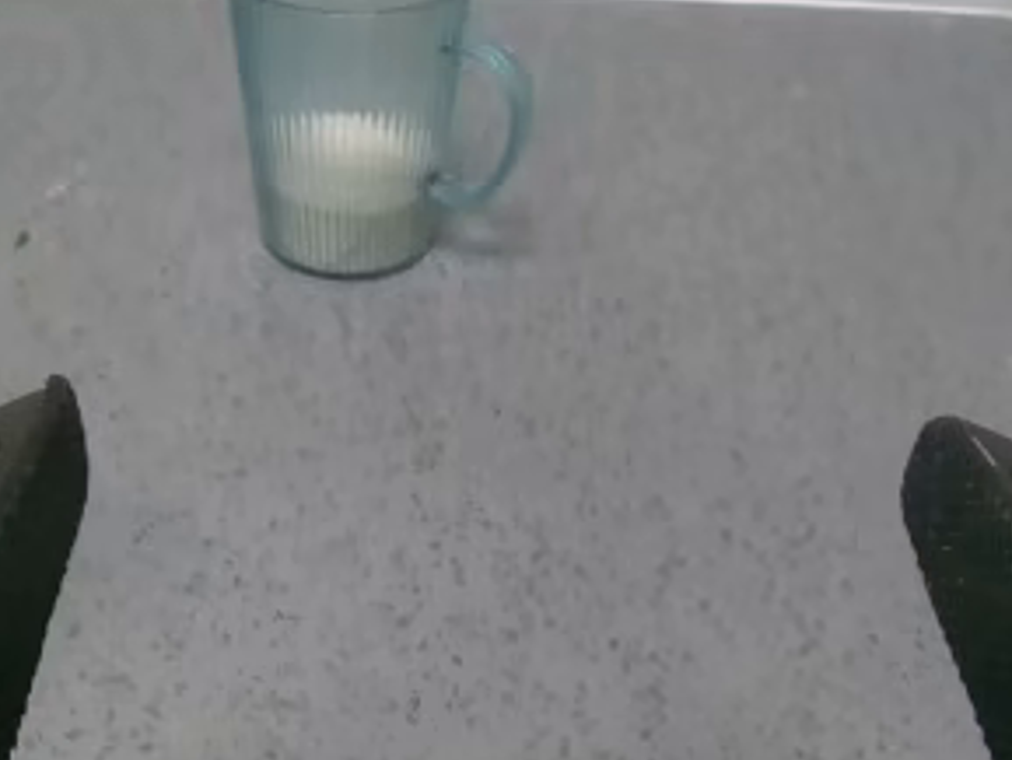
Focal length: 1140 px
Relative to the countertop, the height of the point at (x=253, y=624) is 0 mm.
